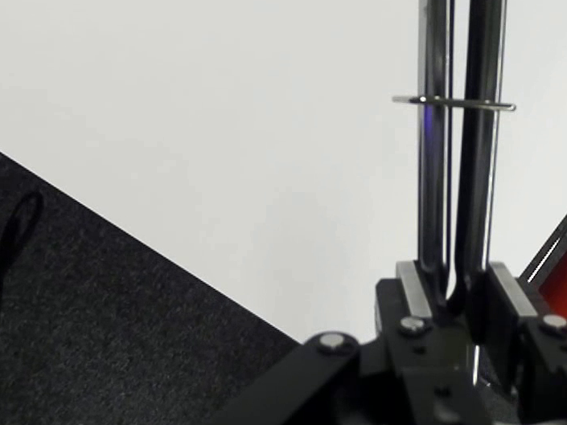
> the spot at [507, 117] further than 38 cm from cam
yes
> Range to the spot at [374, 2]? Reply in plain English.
Around 42.3 cm.
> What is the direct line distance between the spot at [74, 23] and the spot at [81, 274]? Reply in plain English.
It's about 83.8 cm.
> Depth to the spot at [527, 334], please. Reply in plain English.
Somewhere near 12.1 cm.
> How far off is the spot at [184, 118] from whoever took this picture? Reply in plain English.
40.4 cm or so.
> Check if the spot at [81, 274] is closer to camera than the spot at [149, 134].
no
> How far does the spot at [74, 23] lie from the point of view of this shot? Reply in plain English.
37.4 cm, roughly.
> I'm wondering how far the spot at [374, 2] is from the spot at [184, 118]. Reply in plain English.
I get 16.9 cm.
